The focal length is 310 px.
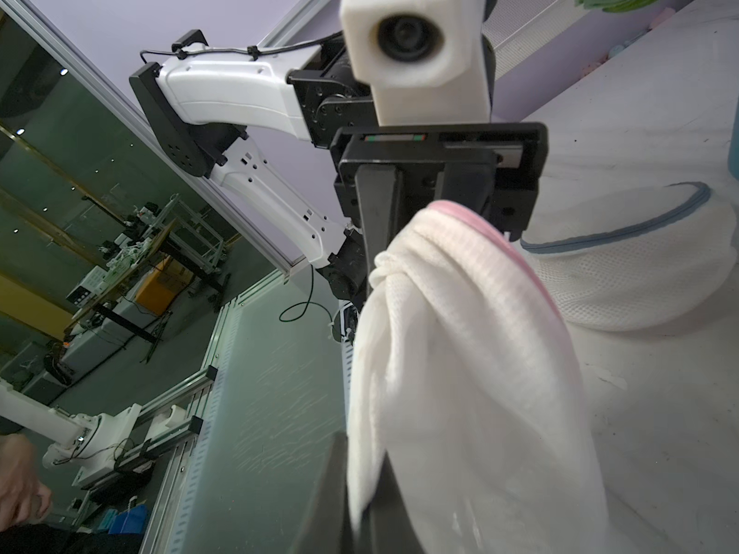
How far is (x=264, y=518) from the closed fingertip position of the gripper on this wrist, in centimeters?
47.2

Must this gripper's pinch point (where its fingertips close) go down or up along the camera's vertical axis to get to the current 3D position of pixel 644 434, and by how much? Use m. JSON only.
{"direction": "down", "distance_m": 0.079}

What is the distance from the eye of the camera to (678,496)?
258mm

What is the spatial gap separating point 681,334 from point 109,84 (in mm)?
934

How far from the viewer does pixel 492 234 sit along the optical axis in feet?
0.311

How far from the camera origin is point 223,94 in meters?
0.292

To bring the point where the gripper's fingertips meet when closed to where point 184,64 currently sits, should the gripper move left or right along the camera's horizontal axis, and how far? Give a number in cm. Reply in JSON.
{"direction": "left", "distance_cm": 18.9}

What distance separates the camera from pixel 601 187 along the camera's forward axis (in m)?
0.459

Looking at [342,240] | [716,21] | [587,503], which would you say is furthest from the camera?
[716,21]

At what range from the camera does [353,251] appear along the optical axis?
17.89 inches

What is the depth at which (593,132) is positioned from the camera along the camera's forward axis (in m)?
0.530

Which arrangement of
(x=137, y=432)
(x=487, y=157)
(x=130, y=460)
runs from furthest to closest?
1. (x=137, y=432)
2. (x=130, y=460)
3. (x=487, y=157)

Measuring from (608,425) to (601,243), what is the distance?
15.9cm

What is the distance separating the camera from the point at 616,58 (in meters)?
0.606

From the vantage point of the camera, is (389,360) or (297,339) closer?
(389,360)

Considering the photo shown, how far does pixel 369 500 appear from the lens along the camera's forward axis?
0.067 m

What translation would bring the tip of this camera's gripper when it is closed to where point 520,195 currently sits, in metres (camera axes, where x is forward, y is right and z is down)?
(0.060, 0.078, -0.086)

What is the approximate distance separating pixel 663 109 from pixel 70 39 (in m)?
0.990

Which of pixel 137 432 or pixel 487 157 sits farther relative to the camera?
pixel 137 432

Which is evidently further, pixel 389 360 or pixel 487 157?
pixel 487 157

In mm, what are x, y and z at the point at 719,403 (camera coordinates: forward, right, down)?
(274, 287, 97)

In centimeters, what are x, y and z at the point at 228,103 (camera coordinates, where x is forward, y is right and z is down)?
(29.7, -14.0, -16.0)

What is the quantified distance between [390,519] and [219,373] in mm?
810

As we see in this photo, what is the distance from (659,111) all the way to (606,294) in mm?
357

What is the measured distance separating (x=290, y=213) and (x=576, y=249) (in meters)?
0.338

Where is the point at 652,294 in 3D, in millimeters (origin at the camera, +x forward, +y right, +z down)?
(298, 257, 14)

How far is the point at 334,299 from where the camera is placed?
66.6cm
